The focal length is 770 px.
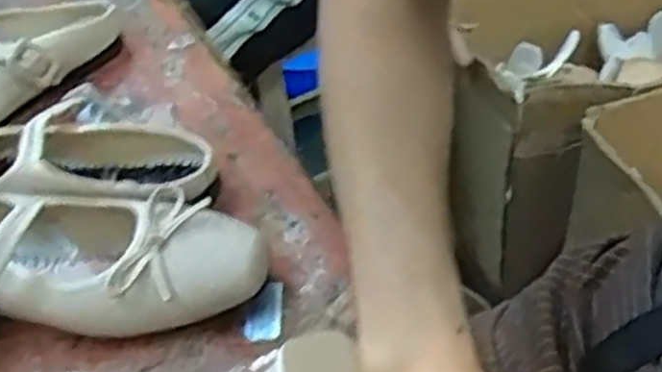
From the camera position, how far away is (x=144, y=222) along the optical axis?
0.448 meters

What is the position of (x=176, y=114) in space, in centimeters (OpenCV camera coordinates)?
(-11.5, -5.3, 58.0)

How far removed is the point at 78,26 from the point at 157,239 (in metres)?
0.269

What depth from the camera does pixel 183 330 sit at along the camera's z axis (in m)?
0.438

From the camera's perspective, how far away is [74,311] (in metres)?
0.433

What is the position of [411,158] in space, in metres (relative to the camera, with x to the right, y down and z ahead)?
(0.038, -0.013, 0.359)

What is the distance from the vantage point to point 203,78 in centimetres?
61.9

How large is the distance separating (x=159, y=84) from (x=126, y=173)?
11.4cm

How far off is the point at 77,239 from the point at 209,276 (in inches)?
4.55

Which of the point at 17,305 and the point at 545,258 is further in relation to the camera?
the point at 545,258

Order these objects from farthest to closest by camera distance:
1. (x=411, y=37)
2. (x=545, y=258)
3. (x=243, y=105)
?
(x=545, y=258)
(x=243, y=105)
(x=411, y=37)

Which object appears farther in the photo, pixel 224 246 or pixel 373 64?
pixel 224 246

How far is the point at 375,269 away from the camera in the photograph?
0.355 metres

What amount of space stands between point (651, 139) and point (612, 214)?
0.148 metres

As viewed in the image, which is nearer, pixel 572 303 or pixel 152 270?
pixel 152 270

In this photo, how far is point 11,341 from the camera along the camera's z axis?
0.443 meters

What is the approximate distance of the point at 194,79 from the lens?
618 mm

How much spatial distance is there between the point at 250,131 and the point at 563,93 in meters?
0.473

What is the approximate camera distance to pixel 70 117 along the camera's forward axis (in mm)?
523

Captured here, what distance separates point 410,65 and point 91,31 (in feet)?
1.153

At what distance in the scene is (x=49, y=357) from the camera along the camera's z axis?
17.17 inches

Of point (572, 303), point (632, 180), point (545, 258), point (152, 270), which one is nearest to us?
point (152, 270)

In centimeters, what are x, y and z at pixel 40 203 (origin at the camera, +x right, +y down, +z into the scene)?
(-16.9, 1.0, 45.4)
